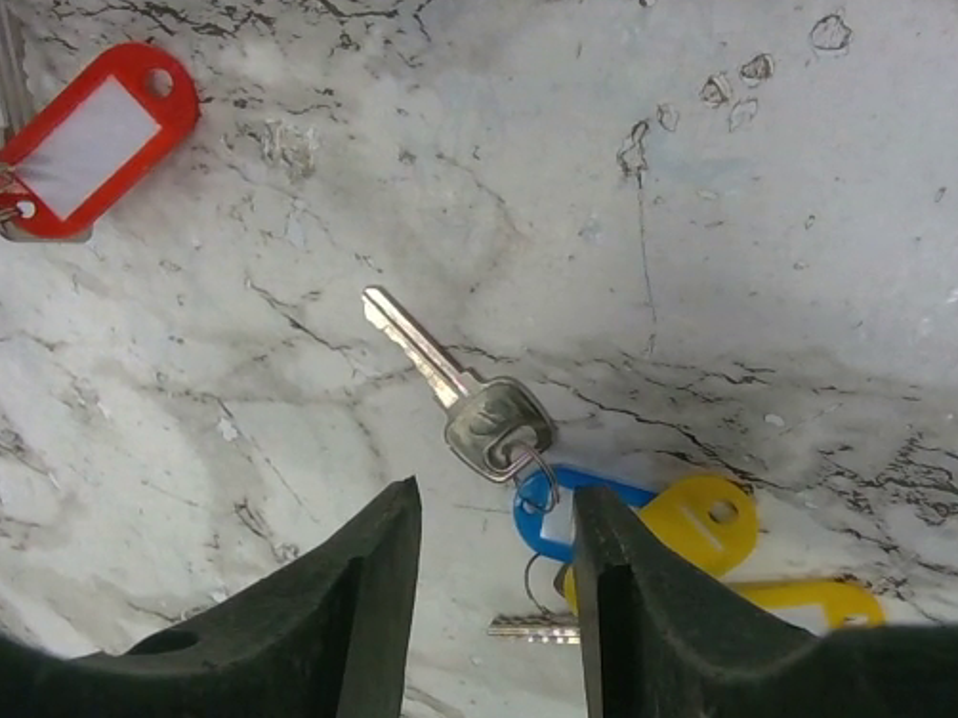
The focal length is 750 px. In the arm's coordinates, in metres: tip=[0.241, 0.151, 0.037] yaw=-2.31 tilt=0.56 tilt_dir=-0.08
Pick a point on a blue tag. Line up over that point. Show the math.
Blue tag: pixel (533, 493)
Spot straight below the gripper: (528, 451)
Error right in the picture: about 0.000 m
Error up in the picture: about -0.012 m
Picture right, in the arm's axes = (cos(yaw), sin(yaw)) = (cos(-2.31), sin(-2.31)) = (-0.674, -0.739)
Picture up, in the arm's axes = (-sin(yaw), cos(yaw)) = (0.739, -0.674)
Move = error right * picture right + error up * picture up = 0.000 * (-0.674, -0.739) + (-0.012) * (0.739, -0.674) = (-0.009, 0.008) m
New position = tip + move = (0.241, 0.151) + (-0.009, 0.008) = (0.232, 0.159) m
Distance to move = sqrt((-0.009)^2 + 0.008^2) = 0.012 m
Lined up before the move (within 0.02 m)? 0.012 < 0.02, so yes
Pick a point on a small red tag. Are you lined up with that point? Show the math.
Small red tag: pixel (130, 107)
Spot straight below the gripper: (528, 451)
Error right in the picture: about -0.086 m
Error up in the picture: about 0.069 m
Picture right, in the arm's axes = (cos(yaw), sin(yaw)) = (cos(-2.31), sin(-2.31)) = (-0.674, -0.739)
Picture up, in the arm's axes = (-sin(yaw), cos(yaw)) = (0.739, -0.674)
Move = error right * picture right + error up * picture up = -0.086 * (-0.674, -0.739) + 0.069 * (0.739, -0.674) = (0.109, 0.017) m
New position = tip + move = (0.241, 0.151) + (0.109, 0.017) = (0.350, 0.168) m
Distance to move = sqrt(0.109^2 + 0.017^2) = 0.110 m
Lined up (within 0.02 m)? 0.110 >= 0.02, so no
